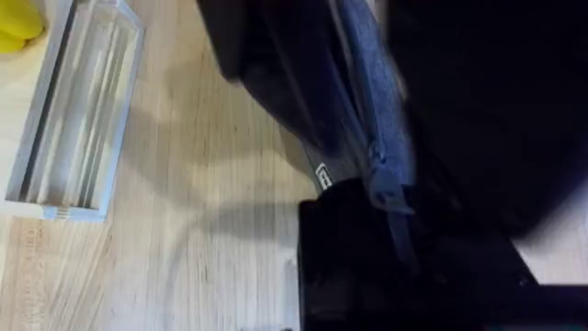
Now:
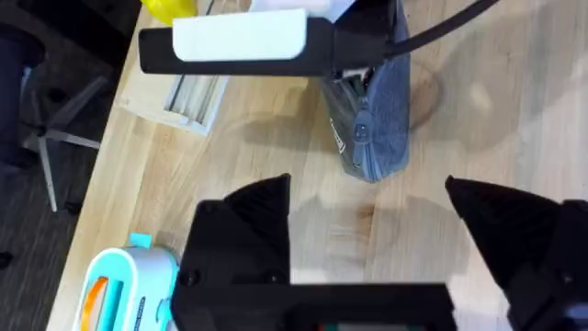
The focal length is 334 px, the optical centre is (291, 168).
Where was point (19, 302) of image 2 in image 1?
out of view
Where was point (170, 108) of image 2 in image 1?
[21, 196]
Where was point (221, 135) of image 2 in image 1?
[129, 217]
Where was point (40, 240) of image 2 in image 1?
out of view
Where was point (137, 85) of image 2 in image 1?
out of view
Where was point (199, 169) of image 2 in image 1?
[99, 281]
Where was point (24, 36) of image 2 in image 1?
out of view
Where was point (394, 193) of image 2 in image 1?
hidden
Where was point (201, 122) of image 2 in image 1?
[89, 205]
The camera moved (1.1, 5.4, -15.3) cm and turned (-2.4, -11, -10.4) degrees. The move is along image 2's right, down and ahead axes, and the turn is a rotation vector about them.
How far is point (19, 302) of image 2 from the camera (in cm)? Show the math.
In image 1: out of view, so can't triangulate
Depth by eye ≈ 133.7 cm
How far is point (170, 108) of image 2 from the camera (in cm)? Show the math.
In image 1: (21, 196)
Lens distortion: small
Corrected for the turn = (21, 196) rotated by (2.4, 11, 10.4) degrees = (114, 142)
Disparity in x = 114 - 170 = -56 px
Pixels from centre = 114 - 291 = -177 px
Depth = (focal length × move right - pixels from centre × move ahead) / disparity = (334 × 1.1 - (-177) × (-15.3)) / (-56) = (367.4 - 2708.1) / (-56) = -2340.7 / (-56) = 41.8 cm
